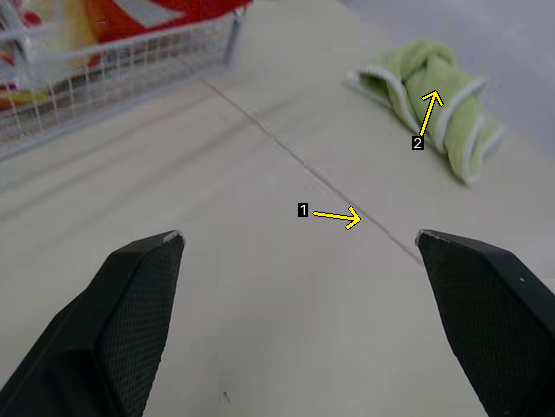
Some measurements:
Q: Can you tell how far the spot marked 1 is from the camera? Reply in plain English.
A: 297 millimetres or so.
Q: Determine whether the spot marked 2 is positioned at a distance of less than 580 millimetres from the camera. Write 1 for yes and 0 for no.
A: 1
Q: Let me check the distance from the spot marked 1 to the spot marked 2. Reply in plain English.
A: They're about 203 millimetres apart.
